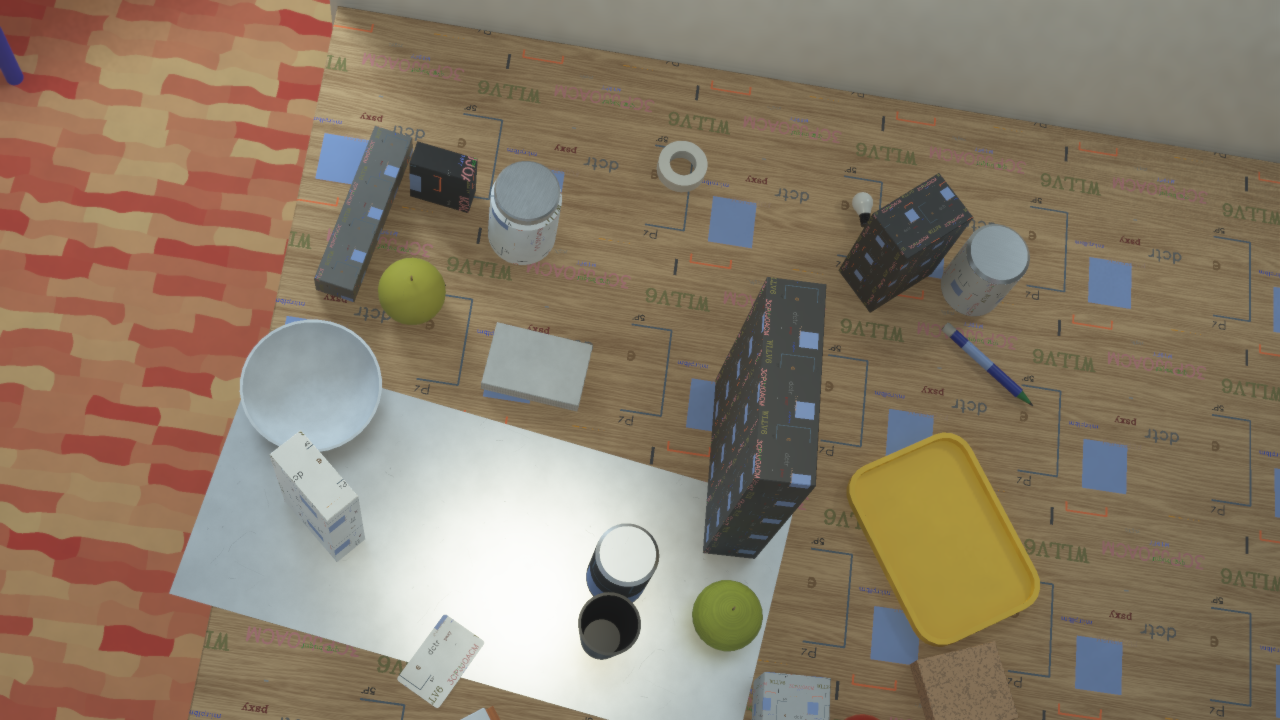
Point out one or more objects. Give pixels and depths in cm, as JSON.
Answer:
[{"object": "tray", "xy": [942, 539], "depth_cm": 189.7}, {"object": "box", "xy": [443, 177], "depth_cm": 188.8}]

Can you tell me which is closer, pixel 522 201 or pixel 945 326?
pixel 522 201

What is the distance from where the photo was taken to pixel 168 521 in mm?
2542

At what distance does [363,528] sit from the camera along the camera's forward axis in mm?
1776

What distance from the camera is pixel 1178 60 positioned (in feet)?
6.322

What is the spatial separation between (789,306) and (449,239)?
49.4 cm

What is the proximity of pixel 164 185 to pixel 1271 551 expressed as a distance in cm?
175.3

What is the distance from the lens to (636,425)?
6.240ft

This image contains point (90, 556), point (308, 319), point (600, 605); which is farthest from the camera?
point (90, 556)

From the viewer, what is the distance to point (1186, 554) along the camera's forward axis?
192.8cm

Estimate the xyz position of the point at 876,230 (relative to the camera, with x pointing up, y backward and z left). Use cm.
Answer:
(14.2, -185.1, -25.9)

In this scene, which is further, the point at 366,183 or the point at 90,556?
the point at 90,556

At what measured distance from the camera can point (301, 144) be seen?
276.8cm

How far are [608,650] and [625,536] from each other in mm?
153

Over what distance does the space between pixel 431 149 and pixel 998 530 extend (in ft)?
2.520

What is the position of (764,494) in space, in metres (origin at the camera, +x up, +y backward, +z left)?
(-0.128, -1.612, -0.119)

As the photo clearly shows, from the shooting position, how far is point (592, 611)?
1.780 m

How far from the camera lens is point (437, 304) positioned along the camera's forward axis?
187.0 centimetres
